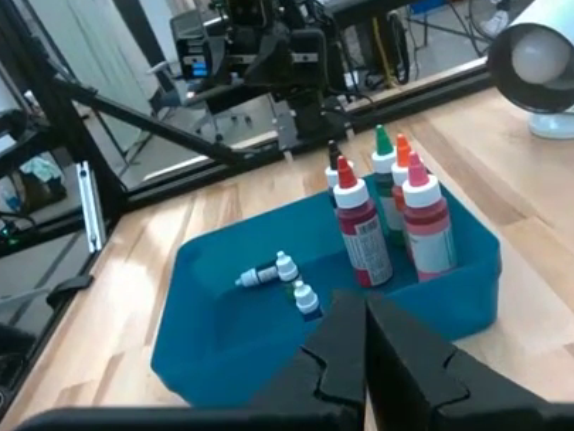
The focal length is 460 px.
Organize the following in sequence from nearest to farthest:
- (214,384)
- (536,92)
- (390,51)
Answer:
(214,384) < (536,92) < (390,51)

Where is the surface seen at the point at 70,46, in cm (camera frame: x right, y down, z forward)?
(-185.4, -145.3, 409.4)

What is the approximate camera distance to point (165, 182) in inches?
33.02

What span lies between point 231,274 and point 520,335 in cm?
28.2

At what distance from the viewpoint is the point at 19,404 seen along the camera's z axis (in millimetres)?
452

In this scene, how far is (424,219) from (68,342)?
41.1 cm

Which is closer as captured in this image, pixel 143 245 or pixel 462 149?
pixel 462 149

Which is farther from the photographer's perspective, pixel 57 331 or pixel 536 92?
pixel 57 331

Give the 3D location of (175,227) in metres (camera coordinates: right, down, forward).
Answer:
(-0.165, 0.018, 0.696)

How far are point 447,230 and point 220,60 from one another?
1.134 ft

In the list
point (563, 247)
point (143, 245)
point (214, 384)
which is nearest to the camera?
point (214, 384)

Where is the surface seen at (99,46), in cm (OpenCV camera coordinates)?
(-166.6, -151.4, 425.4)

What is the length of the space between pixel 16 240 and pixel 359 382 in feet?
3.014

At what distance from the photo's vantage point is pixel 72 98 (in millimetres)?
724

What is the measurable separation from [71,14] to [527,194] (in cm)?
448.6

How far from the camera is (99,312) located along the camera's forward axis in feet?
1.808

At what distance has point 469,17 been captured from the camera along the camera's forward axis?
3.679 m

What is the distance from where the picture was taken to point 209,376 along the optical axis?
31.0 cm

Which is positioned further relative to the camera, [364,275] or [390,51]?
[390,51]

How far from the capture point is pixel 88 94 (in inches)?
28.50

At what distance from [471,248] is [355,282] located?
11.8 centimetres

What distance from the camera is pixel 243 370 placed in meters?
0.311

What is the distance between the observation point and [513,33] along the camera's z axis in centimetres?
47.7
